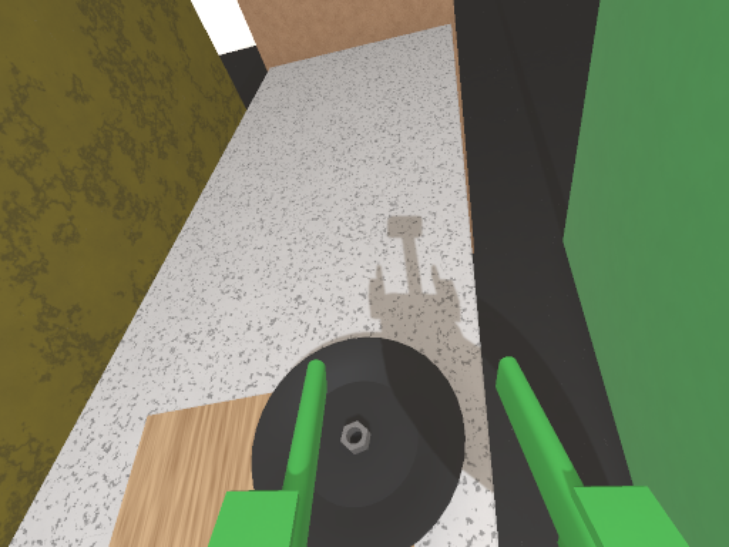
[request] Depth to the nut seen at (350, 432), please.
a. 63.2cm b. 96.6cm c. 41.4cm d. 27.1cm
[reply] c.
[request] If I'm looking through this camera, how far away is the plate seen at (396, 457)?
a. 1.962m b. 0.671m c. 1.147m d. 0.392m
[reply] d.
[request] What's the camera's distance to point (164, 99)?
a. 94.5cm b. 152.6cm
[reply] a.
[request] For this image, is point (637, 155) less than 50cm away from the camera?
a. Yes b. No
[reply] b.
